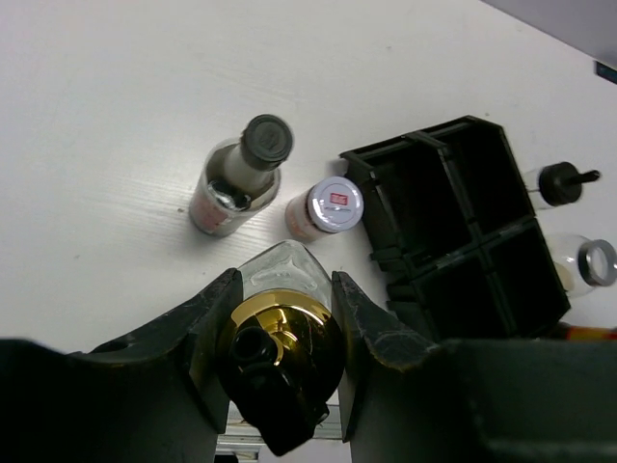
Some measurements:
Please tell me the depth of the point at (605, 233) as seen from the camera. [inches] Digits only. Answer: 27.9
What's the range from the camera to the point at (185, 79)? [inches] Digits only. Answer: 18.5
how far away is the point at (605, 233) from the point at (131, 261)
[inches] Digits only. Answer: 32.2
For the point at (491, 278) and the point at (131, 261), which is farther from the camera? Answer: point at (491, 278)
depth of the point at (308, 198)
[inches] Digits only. Answer: 16.6
Okay, the point at (54, 249) versus the point at (150, 338): which one's closer to the camera? Answer: point at (150, 338)
Tell me the distance between the point at (54, 249) and the point at (150, 338). [inches] Digits only. Answer: 15.5
